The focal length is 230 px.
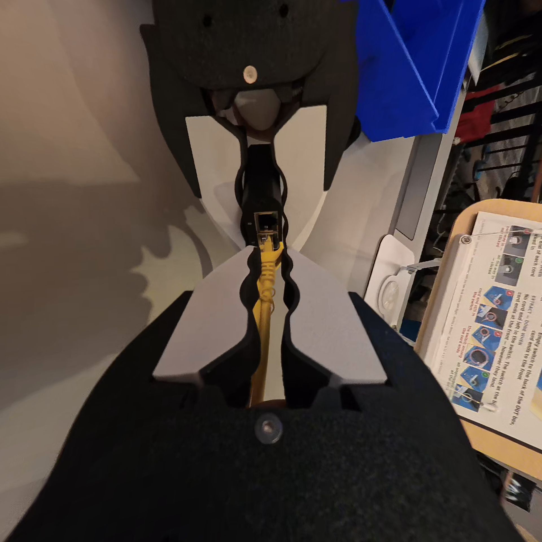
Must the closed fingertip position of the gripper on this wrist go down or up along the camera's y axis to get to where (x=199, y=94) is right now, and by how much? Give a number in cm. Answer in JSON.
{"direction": "up", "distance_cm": 7.2}

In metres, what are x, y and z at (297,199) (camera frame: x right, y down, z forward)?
(0.015, -0.041, 0.132)

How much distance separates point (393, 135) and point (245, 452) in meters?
0.41

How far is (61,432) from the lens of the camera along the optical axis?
188mm

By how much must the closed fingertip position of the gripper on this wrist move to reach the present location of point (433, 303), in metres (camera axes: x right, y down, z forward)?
(0.240, 0.058, 0.194)

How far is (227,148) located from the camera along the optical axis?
0.12 metres

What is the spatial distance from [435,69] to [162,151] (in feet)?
1.29

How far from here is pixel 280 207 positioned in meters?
0.12

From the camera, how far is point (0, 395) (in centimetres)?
16.3

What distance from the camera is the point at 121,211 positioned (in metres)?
0.19

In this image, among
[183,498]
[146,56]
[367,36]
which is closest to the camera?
[183,498]

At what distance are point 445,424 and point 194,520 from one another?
0.06m

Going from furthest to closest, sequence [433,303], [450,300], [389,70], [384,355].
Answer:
[433,303] → [450,300] → [389,70] → [384,355]

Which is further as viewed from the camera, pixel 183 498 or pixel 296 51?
pixel 296 51

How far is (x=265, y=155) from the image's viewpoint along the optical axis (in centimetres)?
13.8

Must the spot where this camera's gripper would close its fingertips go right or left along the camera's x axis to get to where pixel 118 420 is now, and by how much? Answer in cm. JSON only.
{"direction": "left", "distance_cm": 3.6}

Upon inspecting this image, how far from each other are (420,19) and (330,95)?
0.43 meters

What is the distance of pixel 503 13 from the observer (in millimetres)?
779

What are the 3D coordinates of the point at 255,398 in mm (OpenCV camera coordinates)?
(-7, 59, 106)

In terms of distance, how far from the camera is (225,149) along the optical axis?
4.67 inches

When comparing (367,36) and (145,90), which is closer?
(145,90)

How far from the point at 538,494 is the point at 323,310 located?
667.6 cm

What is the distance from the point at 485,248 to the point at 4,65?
50.9cm

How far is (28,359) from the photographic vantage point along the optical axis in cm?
16.9

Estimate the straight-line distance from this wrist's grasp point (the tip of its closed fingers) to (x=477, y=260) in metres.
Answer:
0.34

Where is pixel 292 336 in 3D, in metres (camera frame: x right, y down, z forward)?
(0.007, 0.022, 0.075)

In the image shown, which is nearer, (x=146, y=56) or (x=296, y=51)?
(x=296, y=51)
